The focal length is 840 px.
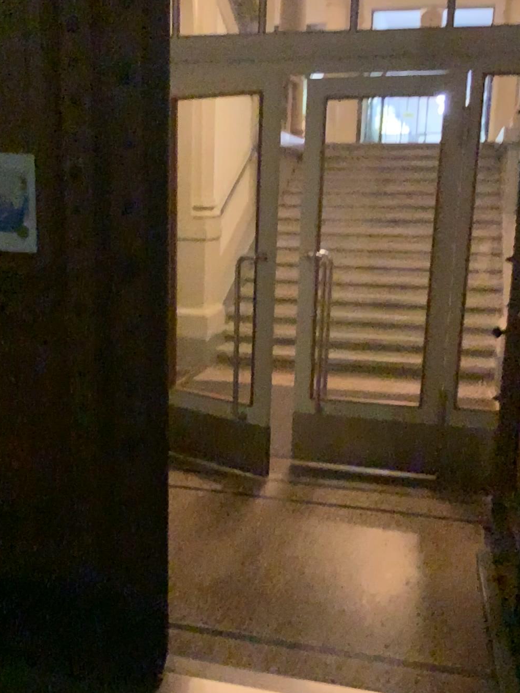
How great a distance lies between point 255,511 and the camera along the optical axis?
428cm

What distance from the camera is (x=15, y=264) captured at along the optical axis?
8.62 feet

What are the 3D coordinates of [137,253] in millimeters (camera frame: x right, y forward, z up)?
(-368, 2506, 280)

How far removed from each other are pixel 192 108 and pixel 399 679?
10.7ft

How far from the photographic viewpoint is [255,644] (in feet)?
9.82

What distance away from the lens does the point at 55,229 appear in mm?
2577

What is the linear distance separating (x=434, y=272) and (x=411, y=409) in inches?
31.4

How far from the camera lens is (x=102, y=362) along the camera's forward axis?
2.59 meters

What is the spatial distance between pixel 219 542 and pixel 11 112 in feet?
7.14

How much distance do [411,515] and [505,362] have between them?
4.73 ft

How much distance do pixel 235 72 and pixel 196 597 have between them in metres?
2.80

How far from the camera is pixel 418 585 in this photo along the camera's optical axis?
11.5 ft

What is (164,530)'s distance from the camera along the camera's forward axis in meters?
2.95

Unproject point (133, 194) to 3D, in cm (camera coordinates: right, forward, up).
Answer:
(-37, 247, 45)

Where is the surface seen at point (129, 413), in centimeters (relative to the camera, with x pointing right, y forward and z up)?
(-41, 263, -21)

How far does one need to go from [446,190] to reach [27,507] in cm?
287

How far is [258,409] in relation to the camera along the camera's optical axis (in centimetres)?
485

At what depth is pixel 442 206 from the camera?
458cm
